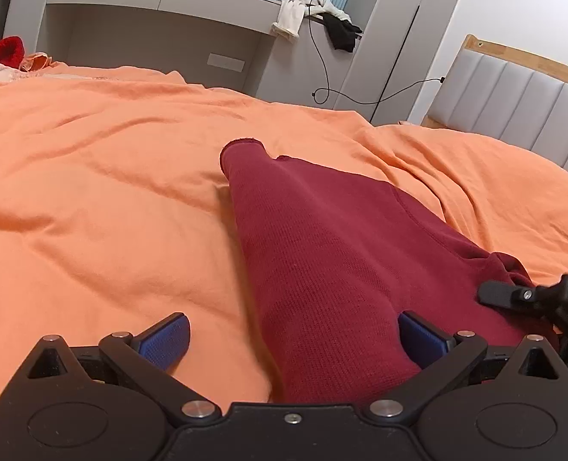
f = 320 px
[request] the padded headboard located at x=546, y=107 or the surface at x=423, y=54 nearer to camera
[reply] padded headboard located at x=546, y=107
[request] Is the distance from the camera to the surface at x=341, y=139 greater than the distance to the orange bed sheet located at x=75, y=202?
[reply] Yes
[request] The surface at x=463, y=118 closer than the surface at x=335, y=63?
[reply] Yes
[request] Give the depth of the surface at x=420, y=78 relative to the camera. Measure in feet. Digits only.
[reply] 6.0
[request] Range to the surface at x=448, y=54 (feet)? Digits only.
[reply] 5.5
